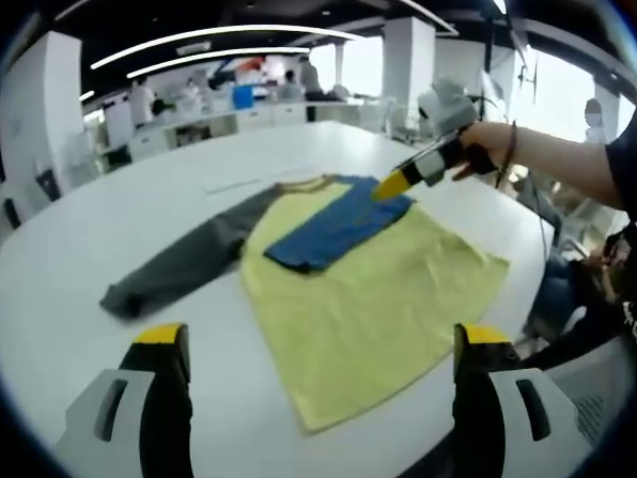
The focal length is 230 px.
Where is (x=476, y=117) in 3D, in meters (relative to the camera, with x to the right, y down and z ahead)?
(0.204, -0.155, 0.209)

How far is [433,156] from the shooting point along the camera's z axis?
24.5 cm

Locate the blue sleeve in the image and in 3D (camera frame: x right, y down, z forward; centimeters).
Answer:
[336,228], at (2.8, -1.7, 35.9)

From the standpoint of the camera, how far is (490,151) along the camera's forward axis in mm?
214

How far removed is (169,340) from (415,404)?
20.2cm

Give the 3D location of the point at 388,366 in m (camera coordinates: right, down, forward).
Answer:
(0.067, 0.124, 0.188)

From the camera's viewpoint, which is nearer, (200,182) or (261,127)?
(200,182)

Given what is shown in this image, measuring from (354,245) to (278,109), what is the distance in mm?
2306

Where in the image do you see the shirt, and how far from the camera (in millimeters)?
(370, 306), 246 millimeters

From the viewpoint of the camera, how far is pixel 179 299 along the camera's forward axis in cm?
24.2

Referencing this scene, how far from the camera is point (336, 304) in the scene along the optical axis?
9.84 inches

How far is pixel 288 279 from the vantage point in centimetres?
27.8

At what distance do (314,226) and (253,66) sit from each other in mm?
6261

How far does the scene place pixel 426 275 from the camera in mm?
280

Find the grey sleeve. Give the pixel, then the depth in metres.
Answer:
[177, 262], 0.288 metres

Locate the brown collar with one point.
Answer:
[300, 180]

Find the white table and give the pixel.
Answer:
(65, 258)

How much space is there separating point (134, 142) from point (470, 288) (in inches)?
98.54

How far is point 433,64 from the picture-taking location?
310.8cm

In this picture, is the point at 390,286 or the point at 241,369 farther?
the point at 390,286

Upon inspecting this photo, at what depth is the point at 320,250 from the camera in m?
0.32

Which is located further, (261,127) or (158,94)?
(158,94)
